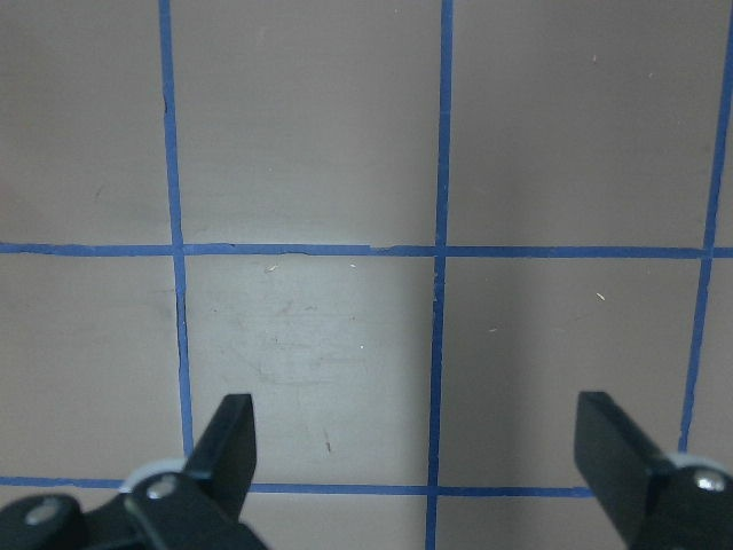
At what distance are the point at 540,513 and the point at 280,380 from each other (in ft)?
0.953

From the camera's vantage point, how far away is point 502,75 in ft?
1.505

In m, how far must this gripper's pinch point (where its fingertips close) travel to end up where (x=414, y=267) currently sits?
0.336

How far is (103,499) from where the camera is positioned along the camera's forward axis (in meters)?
0.540

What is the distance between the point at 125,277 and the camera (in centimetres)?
49.8

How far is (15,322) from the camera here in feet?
1.666

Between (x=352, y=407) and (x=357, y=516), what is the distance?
4.59 inches

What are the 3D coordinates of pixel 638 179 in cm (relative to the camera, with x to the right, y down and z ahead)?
(23.2, -8.3, 47.2)

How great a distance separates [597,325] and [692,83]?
0.739 ft

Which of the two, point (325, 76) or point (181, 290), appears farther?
point (181, 290)

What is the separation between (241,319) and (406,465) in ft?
0.707

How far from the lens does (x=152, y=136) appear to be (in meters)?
0.474

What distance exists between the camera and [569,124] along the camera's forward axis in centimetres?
46.5

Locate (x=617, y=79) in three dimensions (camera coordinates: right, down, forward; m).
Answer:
(0.207, -0.166, 0.457)

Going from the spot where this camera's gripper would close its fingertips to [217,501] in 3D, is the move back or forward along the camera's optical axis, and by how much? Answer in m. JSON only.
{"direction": "back", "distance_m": 0.048}

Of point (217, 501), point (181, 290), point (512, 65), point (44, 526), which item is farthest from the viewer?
point (181, 290)

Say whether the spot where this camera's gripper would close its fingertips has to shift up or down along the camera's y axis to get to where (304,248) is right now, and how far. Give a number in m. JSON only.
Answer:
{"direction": "up", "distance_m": 0.062}

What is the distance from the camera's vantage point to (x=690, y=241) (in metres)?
0.481

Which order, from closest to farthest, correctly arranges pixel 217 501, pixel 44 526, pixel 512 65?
pixel 44 526, pixel 217 501, pixel 512 65

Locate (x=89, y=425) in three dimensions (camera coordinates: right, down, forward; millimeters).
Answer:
(-282, 150, 526)

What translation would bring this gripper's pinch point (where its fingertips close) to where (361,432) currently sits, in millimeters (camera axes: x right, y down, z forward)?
(-26, 117, 363)

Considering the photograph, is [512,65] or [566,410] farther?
[566,410]

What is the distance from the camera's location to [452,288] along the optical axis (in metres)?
0.494

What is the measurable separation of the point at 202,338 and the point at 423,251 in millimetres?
224

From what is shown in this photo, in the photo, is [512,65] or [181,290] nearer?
[512,65]

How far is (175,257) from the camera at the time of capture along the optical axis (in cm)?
49.4

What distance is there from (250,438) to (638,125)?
17.70 inches
